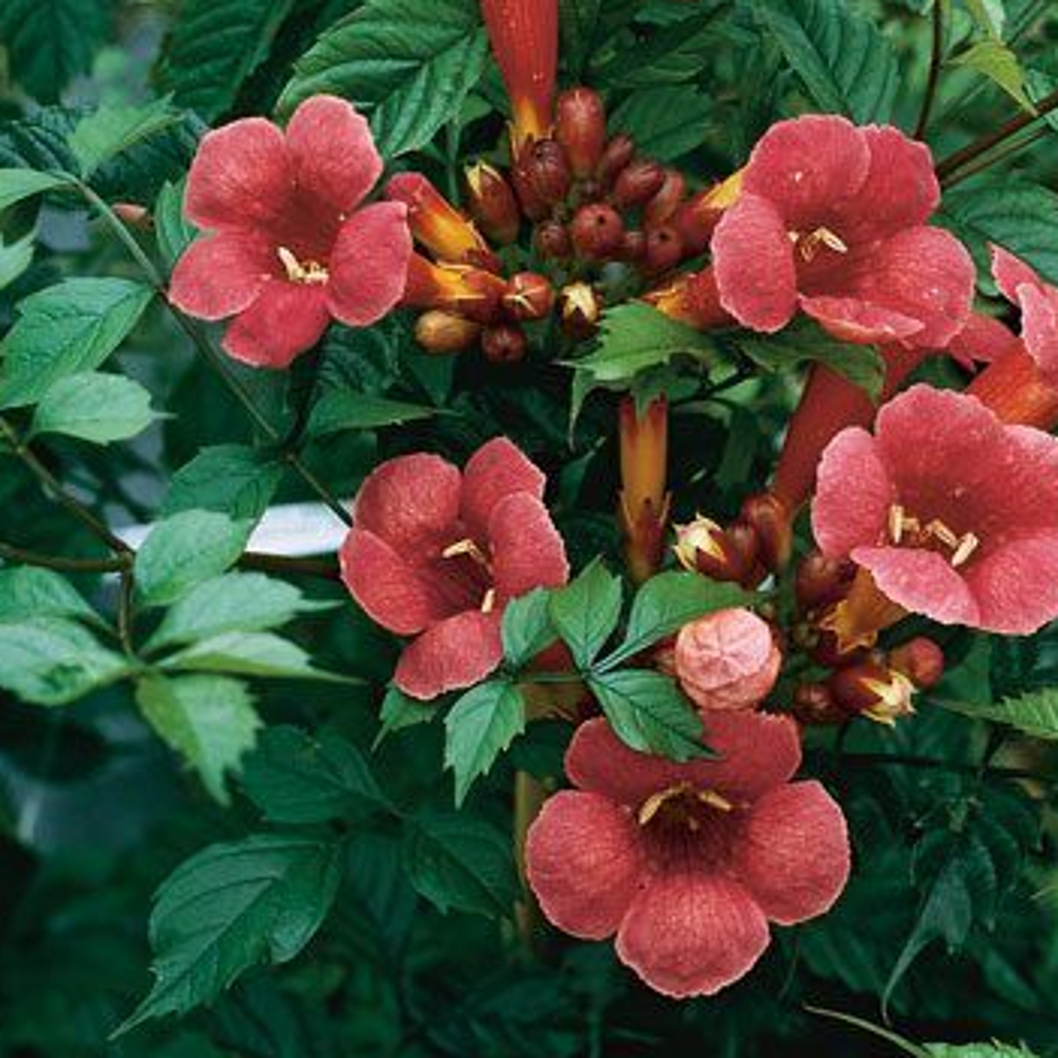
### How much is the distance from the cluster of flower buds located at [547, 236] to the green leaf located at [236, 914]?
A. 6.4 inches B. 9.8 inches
A. 6.4 inches

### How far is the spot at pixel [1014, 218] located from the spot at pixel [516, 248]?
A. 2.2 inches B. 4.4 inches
B. 4.4 inches

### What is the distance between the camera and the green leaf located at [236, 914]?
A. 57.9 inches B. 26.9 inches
B. 26.9 inches

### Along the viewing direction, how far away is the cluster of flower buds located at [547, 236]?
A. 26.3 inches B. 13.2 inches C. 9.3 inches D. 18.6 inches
A. 26.3 inches

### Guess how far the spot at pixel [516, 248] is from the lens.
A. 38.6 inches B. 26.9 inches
B. 26.9 inches

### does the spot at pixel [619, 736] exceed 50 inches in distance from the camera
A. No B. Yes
A. No

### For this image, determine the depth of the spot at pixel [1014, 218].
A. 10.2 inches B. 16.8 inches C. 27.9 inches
C. 27.9 inches

